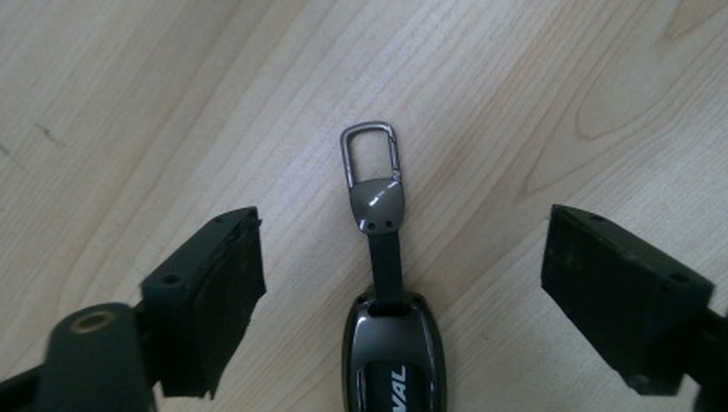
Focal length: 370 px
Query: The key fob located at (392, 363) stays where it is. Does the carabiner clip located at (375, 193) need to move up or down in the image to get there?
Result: down
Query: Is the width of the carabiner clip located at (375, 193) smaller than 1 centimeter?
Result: nope
